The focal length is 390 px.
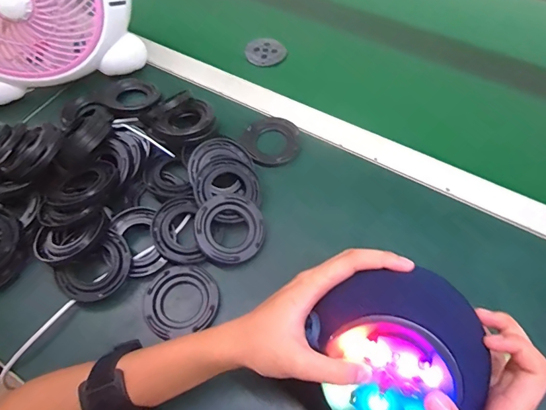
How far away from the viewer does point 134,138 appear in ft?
1.569

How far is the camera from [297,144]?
48.7 cm

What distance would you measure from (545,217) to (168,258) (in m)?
0.413

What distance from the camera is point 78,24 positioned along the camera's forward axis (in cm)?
49.4

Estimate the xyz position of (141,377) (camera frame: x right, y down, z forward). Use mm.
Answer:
(-98, 130, 295)

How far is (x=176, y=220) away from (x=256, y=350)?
0.689 feet

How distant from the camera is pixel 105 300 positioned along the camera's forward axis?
0.404 m

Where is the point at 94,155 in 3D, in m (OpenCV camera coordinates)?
(-0.212, -0.058, 0.466)

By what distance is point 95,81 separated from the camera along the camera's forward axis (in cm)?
55.7

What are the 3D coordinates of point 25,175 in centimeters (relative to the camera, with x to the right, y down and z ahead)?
(-27.3, -3.2, 43.4)

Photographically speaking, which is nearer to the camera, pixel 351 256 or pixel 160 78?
pixel 351 256

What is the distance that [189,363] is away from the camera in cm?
28.9

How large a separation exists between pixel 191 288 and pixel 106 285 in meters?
0.085

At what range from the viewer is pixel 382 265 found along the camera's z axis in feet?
0.939

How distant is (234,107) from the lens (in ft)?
1.706

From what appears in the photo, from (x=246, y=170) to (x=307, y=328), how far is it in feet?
0.729

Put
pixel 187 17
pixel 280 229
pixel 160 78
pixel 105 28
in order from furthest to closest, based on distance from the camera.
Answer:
pixel 187 17, pixel 160 78, pixel 105 28, pixel 280 229

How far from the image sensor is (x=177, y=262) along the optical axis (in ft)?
1.355

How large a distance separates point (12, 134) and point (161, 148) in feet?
0.556

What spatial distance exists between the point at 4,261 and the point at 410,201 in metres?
0.444

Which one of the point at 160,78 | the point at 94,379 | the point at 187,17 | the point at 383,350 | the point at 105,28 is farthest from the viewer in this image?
the point at 187,17

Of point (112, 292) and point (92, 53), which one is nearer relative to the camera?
point (112, 292)
